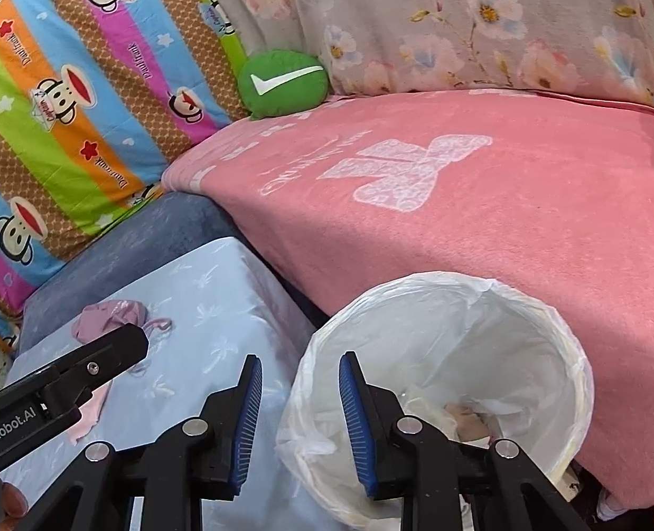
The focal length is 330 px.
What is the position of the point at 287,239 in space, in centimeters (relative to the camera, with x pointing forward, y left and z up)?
(57.1, 6.9, 4.5)

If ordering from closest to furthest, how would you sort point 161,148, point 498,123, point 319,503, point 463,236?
point 319,503
point 463,236
point 498,123
point 161,148

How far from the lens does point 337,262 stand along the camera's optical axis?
476mm

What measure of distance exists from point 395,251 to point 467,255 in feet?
0.29

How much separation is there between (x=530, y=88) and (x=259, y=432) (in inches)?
37.31

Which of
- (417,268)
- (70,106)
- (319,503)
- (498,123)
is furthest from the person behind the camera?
(70,106)

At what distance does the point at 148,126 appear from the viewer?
3.071 ft

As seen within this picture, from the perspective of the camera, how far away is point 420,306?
33.1 centimetres

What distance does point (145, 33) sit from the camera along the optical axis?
31.16 inches

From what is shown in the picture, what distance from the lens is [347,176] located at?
19.59 inches

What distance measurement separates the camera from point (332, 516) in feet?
0.56

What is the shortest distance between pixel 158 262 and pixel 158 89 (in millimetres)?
652

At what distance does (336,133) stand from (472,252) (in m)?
0.54

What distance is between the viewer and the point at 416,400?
0.34 m

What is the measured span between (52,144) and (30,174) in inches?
4.62

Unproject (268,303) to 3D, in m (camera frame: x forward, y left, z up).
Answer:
(0.440, 0.079, -0.051)

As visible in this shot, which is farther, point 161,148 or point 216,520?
point 161,148

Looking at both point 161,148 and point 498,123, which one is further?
point 161,148

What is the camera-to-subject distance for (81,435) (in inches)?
11.13

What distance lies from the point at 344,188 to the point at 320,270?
14.5cm

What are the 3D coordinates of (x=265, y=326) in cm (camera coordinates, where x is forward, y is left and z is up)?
(36.7, 7.0, -7.0)

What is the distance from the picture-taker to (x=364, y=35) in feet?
2.83

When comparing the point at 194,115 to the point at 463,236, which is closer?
the point at 463,236
